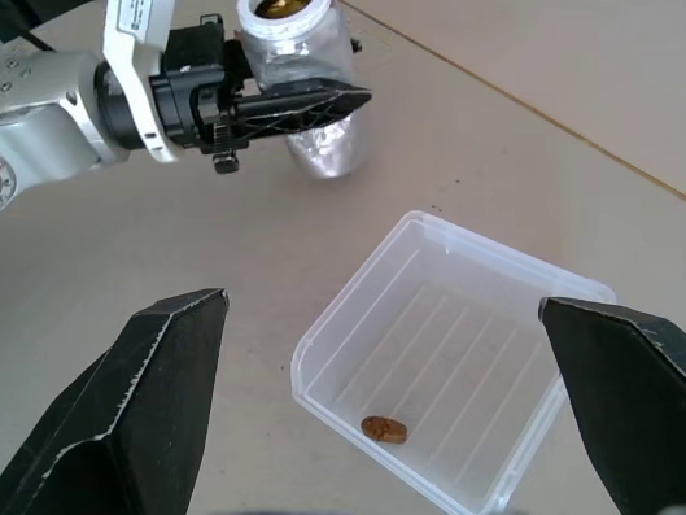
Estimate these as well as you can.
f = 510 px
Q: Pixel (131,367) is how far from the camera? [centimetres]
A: 6.6
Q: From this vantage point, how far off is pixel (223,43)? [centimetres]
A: 25.7
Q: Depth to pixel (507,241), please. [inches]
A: 11.5
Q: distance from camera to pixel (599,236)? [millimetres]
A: 282
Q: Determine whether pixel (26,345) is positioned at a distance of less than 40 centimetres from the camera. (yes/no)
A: Yes.
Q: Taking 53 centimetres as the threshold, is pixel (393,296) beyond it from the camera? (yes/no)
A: No.
